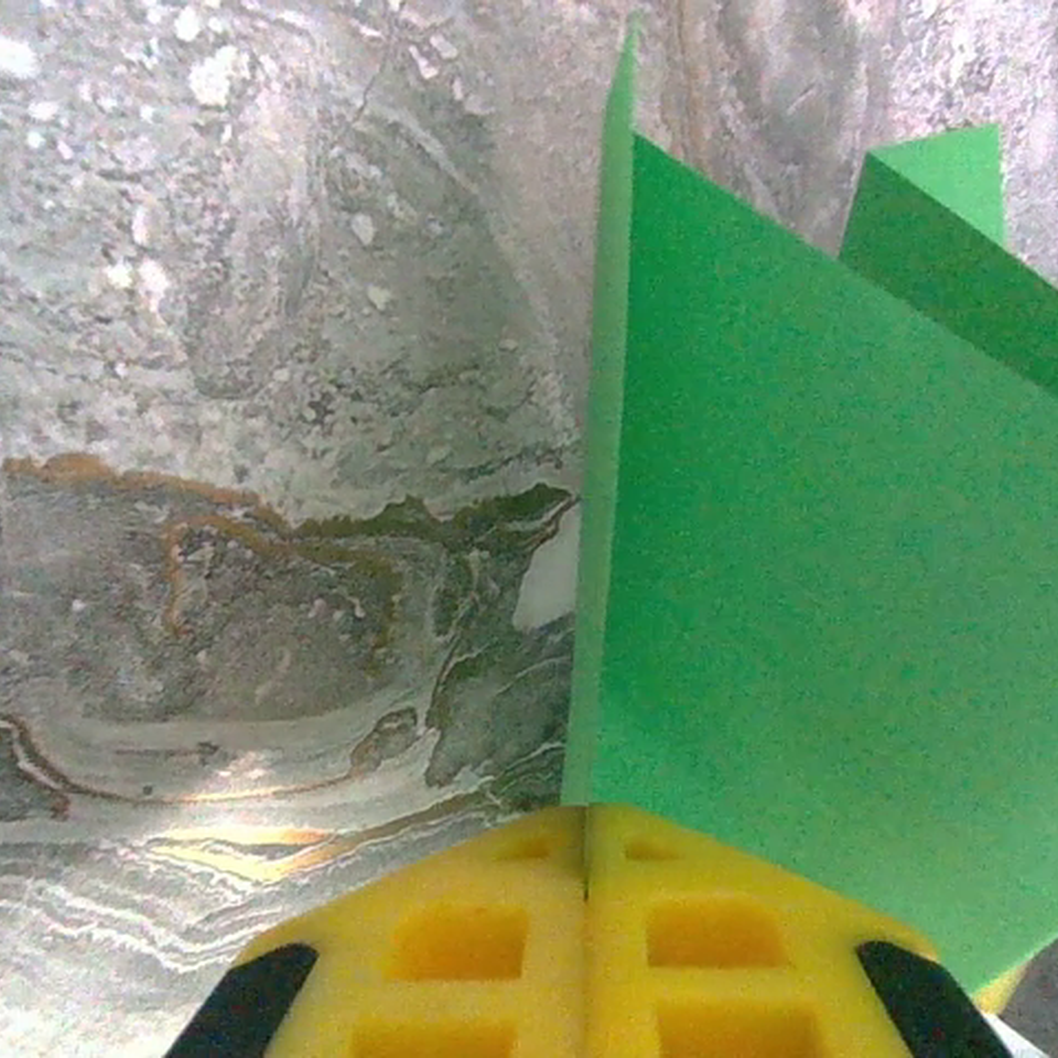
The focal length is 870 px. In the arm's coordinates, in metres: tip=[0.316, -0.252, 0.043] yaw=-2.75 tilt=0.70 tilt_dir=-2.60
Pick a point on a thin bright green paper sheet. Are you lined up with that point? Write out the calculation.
Thin bright green paper sheet: at (922, 589)
Where the gripper would land, going straight down: (442, 741)
Offset right in the image ≈ 0.026 m
Offset up in the image ≈ 0.031 m
Image right, in the arm's axes = (cos(yaw), sin(yaw)) = (cos(-2.75), sin(-2.75)) = (-0.924, -0.382)
Image up, in the arm's axes = (-sin(yaw), cos(yaw)) = (0.382, -0.924)
Move = offset right × image right + offset up × image up = 0.026 × (-0.924, -0.382) + 0.031 × (0.382, -0.924) = (-0.012, -0.039) m
New position = tip + move = (0.316, -0.252) + (-0.012, -0.039) = (0.304, -0.291) m
Distance to move = √((-0.012)² + (-0.039)²) = 0.041 m
Lined up (within 0.02 m)? 0.041 ≥ 0.02, so no
